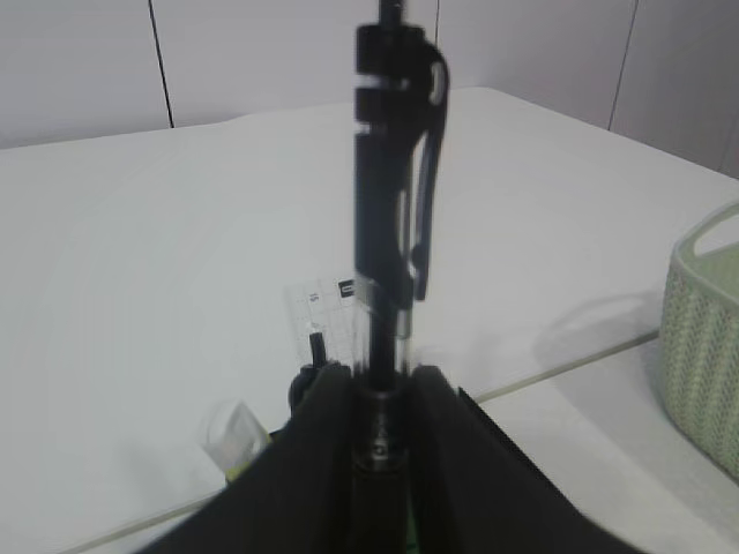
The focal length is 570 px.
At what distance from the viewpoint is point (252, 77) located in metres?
0.77

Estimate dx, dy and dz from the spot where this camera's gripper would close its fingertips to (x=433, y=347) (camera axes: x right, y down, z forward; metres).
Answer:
(0.038, 0.025, 0.239)

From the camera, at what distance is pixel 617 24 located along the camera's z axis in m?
0.97

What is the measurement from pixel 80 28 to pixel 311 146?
297 mm

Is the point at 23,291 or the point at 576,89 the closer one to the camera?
the point at 23,291

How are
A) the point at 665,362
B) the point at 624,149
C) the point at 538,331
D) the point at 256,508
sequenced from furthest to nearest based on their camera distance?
1. the point at 624,149
2. the point at 538,331
3. the point at 665,362
4. the point at 256,508

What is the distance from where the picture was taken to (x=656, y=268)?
1.470ft

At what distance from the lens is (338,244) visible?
47.5 cm

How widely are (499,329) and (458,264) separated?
0.09 m

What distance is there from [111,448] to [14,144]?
21.92 inches

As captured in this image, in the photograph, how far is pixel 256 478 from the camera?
78 mm

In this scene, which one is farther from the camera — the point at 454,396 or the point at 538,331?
the point at 538,331

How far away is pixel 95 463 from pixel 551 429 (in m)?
0.23

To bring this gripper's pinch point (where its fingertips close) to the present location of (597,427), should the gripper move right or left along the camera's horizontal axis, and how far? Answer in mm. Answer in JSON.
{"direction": "right", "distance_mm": 119}

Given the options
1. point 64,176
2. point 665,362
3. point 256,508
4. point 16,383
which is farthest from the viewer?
point 64,176

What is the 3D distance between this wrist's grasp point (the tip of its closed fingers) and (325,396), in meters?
0.02

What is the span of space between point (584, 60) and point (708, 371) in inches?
33.44

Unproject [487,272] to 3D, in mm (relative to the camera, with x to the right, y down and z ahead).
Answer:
(91, 11, 438)

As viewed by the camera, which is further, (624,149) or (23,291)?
(624,149)

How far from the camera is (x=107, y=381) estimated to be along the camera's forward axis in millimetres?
329

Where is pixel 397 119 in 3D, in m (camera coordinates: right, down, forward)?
(0.004, -0.021, 0.086)

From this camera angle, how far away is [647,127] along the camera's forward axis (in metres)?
1.12

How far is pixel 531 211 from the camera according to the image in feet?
1.75

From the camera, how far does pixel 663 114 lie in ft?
3.68

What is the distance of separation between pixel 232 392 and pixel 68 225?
0.28 meters

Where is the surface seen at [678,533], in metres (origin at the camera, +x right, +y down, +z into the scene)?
(0.134, 0.120, 0.249)

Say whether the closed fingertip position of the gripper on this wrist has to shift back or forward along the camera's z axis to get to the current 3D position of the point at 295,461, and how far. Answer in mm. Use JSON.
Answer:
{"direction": "back", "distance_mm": 38}
